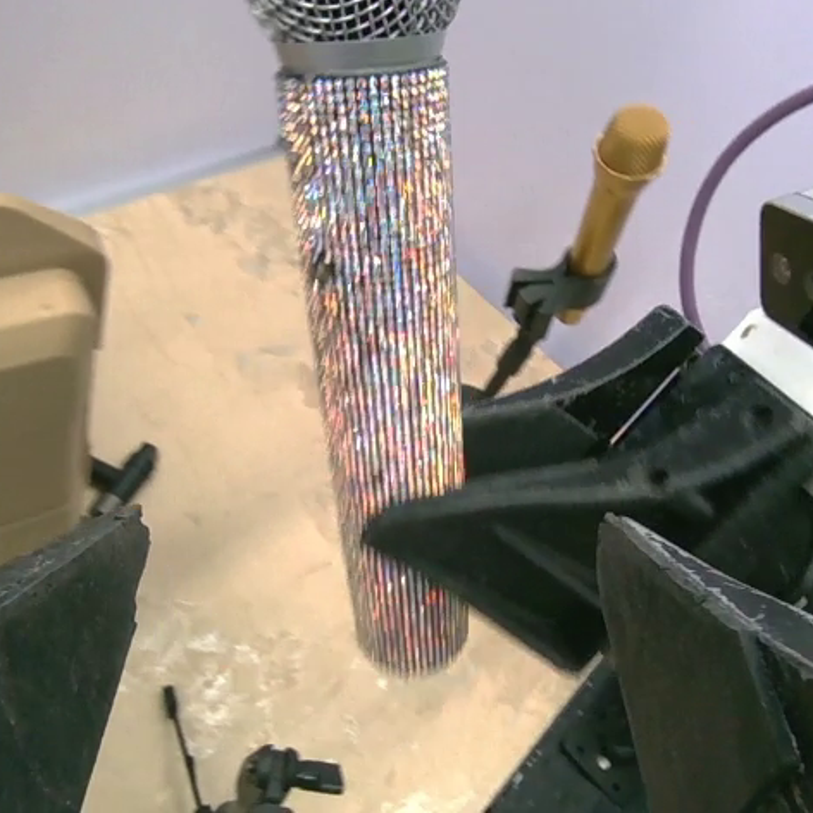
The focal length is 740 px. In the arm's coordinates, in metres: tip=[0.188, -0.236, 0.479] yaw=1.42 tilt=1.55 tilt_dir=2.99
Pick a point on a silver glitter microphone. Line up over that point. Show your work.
Silver glitter microphone: pixel (357, 37)
Where the gripper would land: (246, 768)
Gap right in the image ≈ -0.022 m (measured in the arm's xy plane; from this camera angle, the point appears right of the landing spot)
Gap up in the image ≈ 0.079 m
Image right, in the arm's axes = (cos(yaw), sin(yaw)) = (cos(1.42), sin(1.42)) = (0.150, 0.989)
Image up, in the arm's axes = (-sin(yaw), cos(yaw)) = (-0.989, 0.150)
Move = gap right × image right + gap up × image up = -0.022 × (0.150, 0.989) + 0.079 × (-0.989, 0.150) = (-0.081, -0.010) m
New position = tip + move = (0.188, -0.236) + (-0.081, -0.010) = (0.107, -0.246) m
Length of the move = √((-0.081)² + (-0.010)²) = 0.082 m
Lined up already (within 0.02 m)? 0.082 ≥ 0.02, so no
